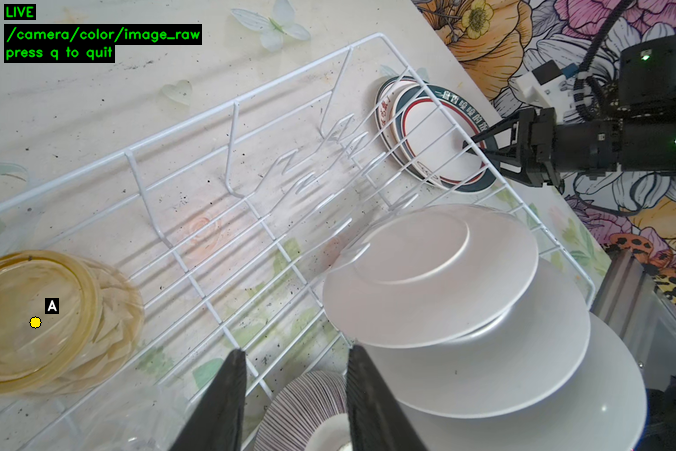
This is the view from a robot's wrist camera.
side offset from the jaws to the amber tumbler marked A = left 12.8 cm
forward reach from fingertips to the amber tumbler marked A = 4.6 cm
